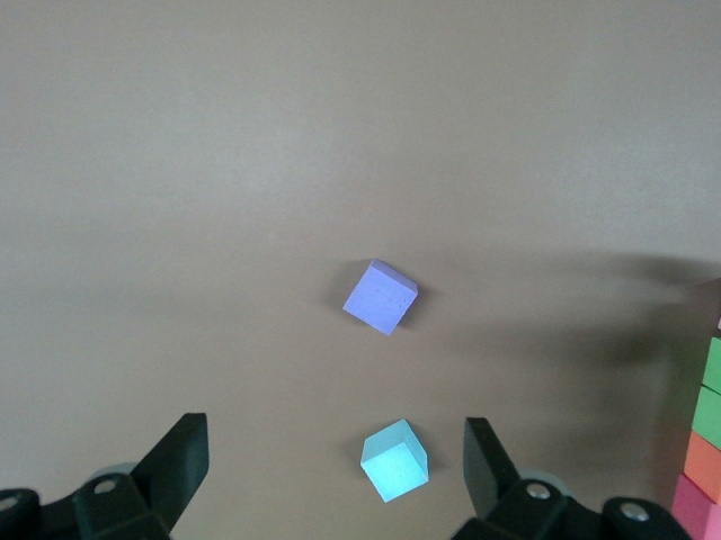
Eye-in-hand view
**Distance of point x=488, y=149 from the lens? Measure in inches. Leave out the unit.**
19.9

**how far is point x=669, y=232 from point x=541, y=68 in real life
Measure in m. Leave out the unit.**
0.242

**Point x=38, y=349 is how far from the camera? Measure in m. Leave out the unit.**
0.601

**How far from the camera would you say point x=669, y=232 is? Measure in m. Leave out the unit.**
0.504

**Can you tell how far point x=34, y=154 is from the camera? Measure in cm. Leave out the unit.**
55.5

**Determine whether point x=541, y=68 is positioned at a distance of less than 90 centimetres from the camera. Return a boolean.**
True

